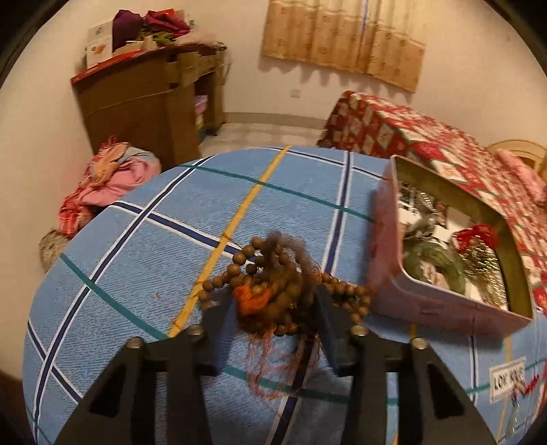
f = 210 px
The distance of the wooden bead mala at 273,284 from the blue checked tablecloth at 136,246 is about 11.1 centimetres.
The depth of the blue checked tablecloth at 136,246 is 13.7 centimetres.
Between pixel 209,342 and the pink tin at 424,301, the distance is 12.0 centimetres.
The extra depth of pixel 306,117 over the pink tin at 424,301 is 170.9 centimetres.
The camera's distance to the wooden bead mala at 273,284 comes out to 10.8 centimetres.
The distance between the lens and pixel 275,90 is 161.6 centimetres.
